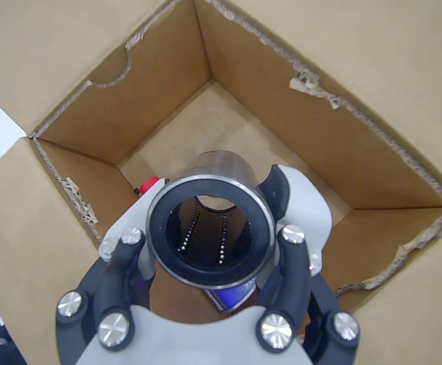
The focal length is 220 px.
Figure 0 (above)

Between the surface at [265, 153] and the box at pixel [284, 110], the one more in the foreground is the box at pixel [284, 110].
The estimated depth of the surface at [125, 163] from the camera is 34.8 centimeters.
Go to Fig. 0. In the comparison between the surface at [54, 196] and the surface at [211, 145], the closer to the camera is the surface at [54, 196].
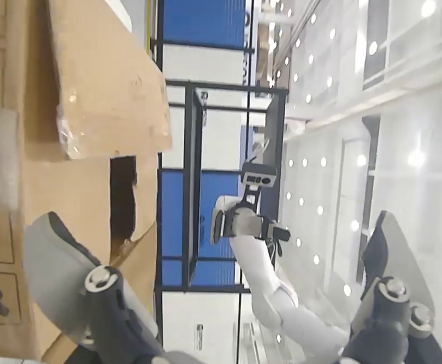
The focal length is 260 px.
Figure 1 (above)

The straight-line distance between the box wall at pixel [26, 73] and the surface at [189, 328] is 365.0 centimeters.
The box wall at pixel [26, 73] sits 14.0 centimeters from the camera.
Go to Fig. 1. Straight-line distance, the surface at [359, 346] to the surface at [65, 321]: 8.6 centimeters.
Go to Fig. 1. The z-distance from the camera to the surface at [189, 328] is 323.0 centimeters.
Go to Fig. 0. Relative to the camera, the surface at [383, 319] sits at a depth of 14.6 centimeters.
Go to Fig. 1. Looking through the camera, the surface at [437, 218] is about 390.0 centimeters away.
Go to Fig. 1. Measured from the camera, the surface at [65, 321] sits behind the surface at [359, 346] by 2.1 centimeters.
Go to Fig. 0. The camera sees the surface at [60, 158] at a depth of 21.8 centimeters.
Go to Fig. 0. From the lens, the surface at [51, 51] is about 19.0 centimeters away.
